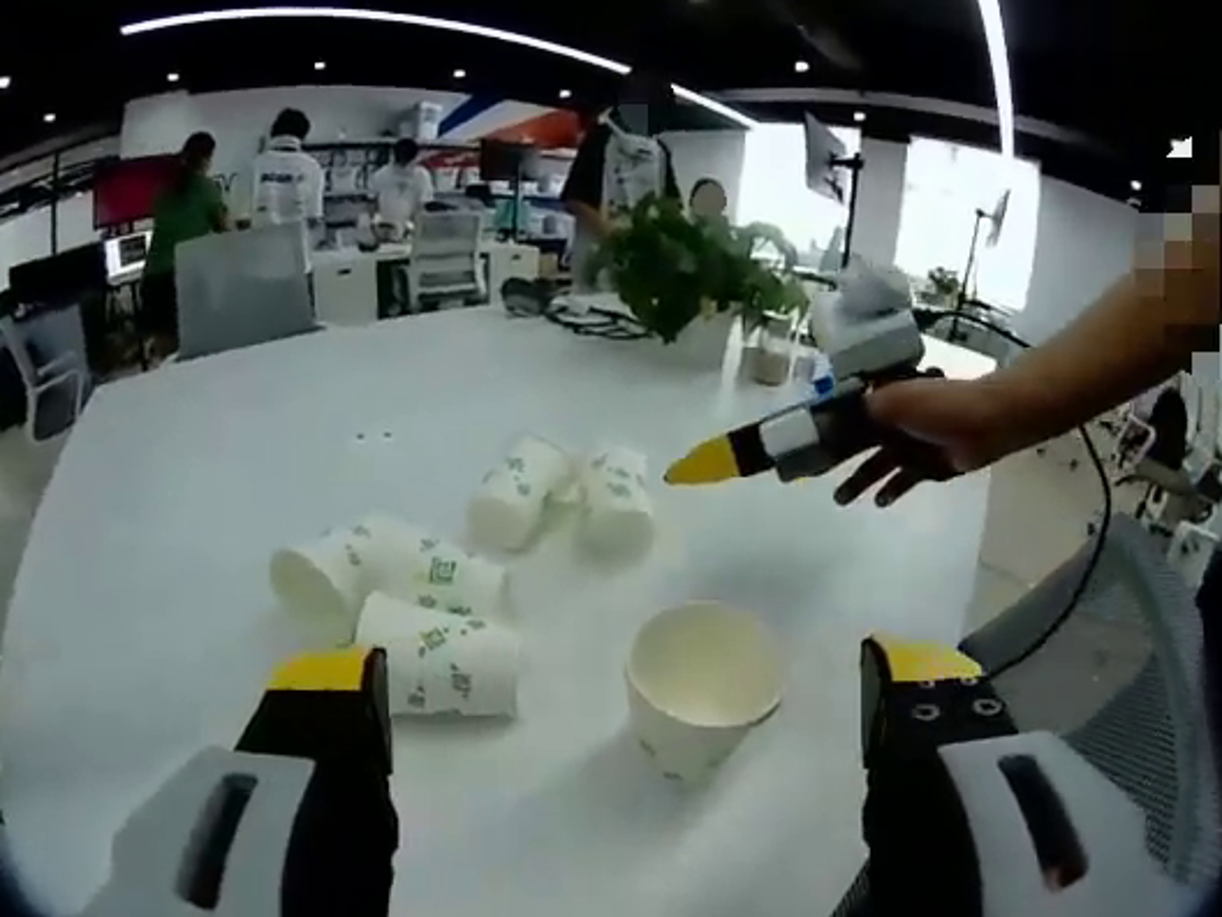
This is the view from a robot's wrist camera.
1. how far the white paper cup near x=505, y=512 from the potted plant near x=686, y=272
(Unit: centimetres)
about 52.4 centimeters
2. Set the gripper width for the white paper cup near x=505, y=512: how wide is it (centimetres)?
about 5.4 centimeters
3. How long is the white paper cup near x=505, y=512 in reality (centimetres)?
about 9.9 centimeters
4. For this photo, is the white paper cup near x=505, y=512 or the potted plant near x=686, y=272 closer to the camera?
the white paper cup
